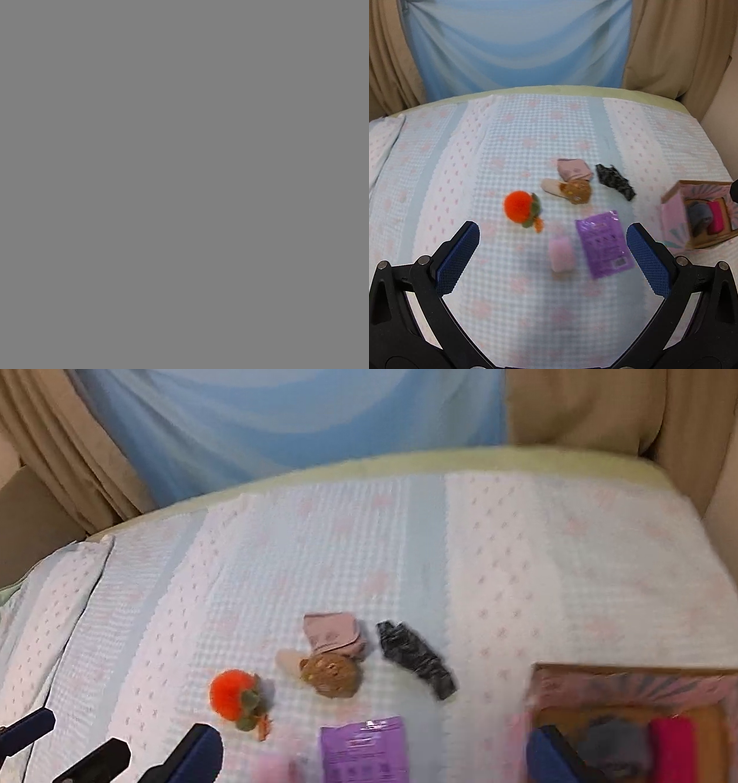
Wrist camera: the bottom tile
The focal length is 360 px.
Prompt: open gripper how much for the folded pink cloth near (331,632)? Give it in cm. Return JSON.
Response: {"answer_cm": 7.9}

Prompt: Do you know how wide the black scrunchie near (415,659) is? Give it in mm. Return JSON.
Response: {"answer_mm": 44}

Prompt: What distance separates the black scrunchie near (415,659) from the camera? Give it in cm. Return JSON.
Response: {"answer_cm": 44.6}

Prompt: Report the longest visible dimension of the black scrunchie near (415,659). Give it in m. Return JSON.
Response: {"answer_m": 0.140}

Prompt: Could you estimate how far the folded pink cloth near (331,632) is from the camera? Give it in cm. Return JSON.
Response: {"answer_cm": 48.5}

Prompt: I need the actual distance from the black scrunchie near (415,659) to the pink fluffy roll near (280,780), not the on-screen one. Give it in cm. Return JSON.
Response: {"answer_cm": 22.0}

